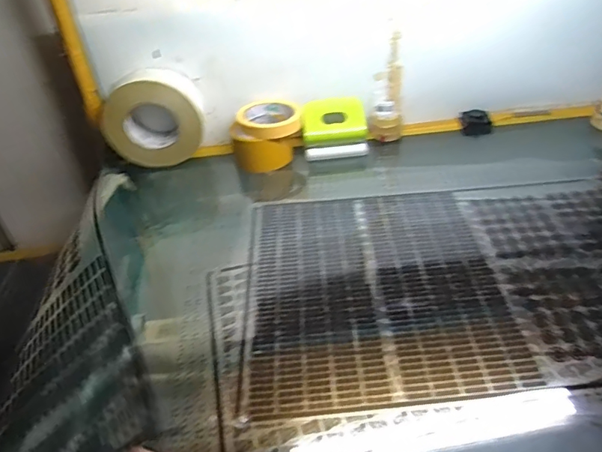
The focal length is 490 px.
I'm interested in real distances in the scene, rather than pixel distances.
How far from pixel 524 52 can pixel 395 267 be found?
2.496ft

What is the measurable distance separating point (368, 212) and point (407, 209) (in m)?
0.056

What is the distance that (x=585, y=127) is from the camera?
0.826 metres

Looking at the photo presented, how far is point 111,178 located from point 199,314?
359 mm

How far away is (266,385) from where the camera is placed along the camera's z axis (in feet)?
1.515

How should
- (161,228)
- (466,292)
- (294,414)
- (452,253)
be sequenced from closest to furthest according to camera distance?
1. (294,414)
2. (466,292)
3. (452,253)
4. (161,228)

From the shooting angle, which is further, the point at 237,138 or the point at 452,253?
the point at 237,138

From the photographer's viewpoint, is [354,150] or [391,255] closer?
[391,255]

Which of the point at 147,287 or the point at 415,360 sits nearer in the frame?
the point at 415,360

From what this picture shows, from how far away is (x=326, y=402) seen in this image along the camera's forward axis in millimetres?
442

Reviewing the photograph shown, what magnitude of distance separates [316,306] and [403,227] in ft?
0.575

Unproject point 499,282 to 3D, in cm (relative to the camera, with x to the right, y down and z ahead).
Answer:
(22.7, 6.5, 54.3)

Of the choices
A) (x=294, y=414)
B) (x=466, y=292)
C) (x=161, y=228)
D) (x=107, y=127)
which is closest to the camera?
(x=294, y=414)

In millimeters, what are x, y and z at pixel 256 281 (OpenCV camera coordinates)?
(-51, 64, 574)

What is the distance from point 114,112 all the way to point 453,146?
568mm

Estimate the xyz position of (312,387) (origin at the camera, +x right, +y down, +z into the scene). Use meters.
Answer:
(0.012, 0.148, 0.455)

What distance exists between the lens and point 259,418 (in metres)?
0.436

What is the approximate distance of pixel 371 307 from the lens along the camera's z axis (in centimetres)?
52.5

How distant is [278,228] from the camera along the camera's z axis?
2.151 feet

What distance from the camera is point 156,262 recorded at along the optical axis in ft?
3.278

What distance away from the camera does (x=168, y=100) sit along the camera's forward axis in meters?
0.753

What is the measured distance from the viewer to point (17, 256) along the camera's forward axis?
3.309ft

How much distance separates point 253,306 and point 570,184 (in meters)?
0.494
